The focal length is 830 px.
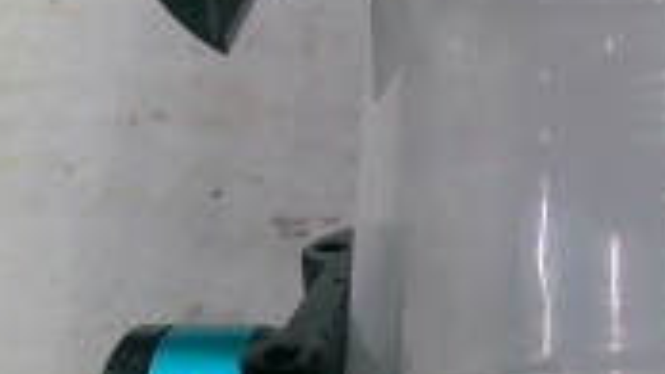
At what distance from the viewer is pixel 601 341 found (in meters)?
0.066

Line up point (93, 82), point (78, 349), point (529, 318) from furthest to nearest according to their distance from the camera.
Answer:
point (93, 82) → point (78, 349) → point (529, 318)

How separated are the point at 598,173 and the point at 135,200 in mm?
168

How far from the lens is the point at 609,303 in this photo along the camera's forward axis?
0.067 meters

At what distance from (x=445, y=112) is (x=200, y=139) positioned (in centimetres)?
15.2

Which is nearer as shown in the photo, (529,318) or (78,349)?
(529,318)

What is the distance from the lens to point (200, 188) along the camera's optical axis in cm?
22.4

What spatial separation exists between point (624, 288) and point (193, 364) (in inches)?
1.73

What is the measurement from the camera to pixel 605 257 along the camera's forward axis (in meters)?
0.069

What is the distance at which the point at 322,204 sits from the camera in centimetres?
21.8

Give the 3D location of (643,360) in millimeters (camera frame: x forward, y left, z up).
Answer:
(64, -25, -14)

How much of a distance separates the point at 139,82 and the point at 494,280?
0.181 m

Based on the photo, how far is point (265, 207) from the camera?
0.220m

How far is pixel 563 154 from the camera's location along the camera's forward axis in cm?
7.5

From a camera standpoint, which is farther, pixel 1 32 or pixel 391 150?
pixel 1 32

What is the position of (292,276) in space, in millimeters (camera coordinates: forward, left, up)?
(211, 9, -22)

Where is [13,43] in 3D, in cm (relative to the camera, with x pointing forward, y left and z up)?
(24.8, 8.1, 3.7)

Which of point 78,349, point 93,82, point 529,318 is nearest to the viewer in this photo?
point 529,318

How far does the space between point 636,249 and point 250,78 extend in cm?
17.6

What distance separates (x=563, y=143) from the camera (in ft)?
0.248

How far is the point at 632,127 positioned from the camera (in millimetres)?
74
